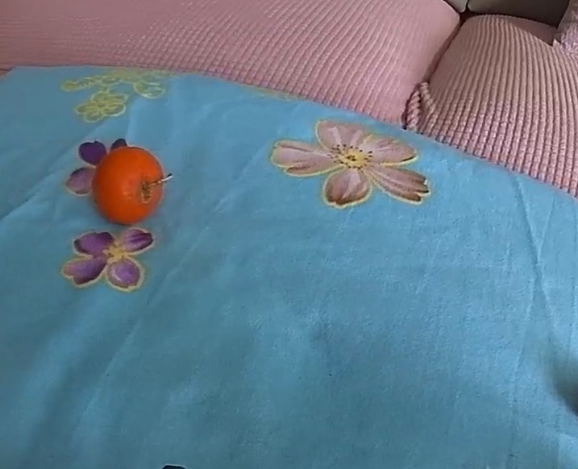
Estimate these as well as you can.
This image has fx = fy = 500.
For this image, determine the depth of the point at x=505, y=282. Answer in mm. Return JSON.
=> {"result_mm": 223}
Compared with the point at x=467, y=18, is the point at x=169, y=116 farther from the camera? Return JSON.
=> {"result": false}
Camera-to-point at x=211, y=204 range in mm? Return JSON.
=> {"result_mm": 242}
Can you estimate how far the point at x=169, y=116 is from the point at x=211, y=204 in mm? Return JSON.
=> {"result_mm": 84}
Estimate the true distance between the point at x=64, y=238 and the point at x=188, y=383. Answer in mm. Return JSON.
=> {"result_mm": 99}
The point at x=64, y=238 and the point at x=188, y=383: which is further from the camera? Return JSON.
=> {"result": "point at x=64, y=238"}
